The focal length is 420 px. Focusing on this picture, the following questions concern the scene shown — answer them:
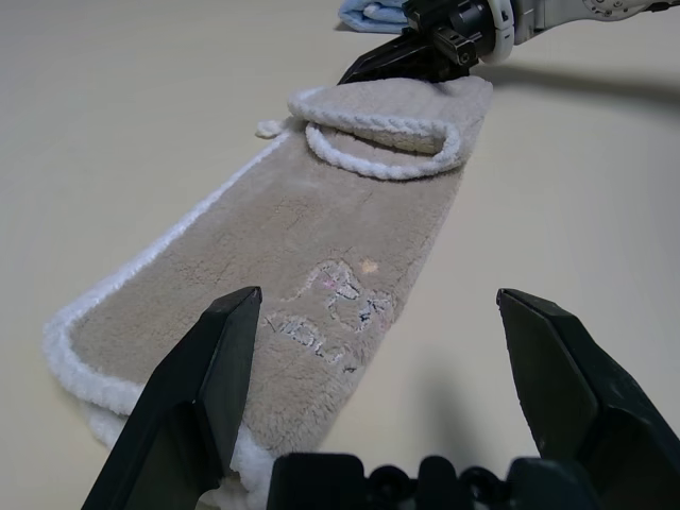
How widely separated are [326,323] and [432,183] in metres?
0.118

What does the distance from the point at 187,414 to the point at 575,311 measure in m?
0.173

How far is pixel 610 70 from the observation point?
0.380 meters

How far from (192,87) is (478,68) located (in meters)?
0.267

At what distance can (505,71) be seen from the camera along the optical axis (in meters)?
0.383

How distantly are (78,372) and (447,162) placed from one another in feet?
0.651

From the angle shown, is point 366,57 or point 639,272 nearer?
point 639,272

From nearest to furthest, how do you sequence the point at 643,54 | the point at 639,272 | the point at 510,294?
the point at 510,294 < the point at 639,272 < the point at 643,54

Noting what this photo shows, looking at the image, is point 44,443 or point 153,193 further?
point 153,193

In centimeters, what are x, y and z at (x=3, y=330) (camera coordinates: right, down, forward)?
(-15.3, 3.1, 18.8)

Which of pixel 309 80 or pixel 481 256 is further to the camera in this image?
pixel 309 80

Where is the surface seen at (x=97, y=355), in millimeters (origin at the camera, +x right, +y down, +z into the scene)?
(-96, 37, 163)

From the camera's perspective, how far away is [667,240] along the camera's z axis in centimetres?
21.7

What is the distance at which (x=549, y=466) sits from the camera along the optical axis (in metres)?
0.060

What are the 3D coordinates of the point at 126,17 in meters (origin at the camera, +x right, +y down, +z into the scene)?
(-0.290, -0.332, 0.558)

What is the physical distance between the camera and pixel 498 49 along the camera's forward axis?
0.306m

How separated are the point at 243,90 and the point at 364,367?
296 mm

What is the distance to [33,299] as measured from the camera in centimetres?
20.1

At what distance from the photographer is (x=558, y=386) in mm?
86

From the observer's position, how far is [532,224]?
229 millimetres

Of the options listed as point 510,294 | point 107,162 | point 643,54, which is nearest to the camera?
point 510,294

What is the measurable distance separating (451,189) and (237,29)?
1.337ft

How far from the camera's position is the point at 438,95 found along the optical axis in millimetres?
283
